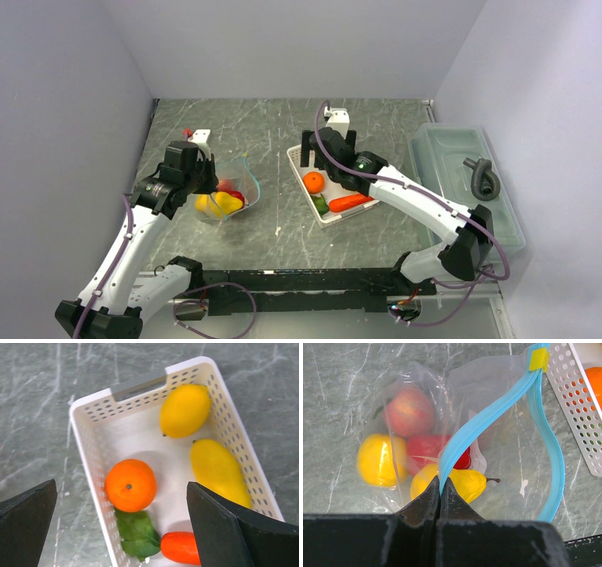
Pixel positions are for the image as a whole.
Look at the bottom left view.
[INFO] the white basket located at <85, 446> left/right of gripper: Left.
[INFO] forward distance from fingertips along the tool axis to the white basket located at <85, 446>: 5 inches.
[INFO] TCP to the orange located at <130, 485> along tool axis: 3 inches.
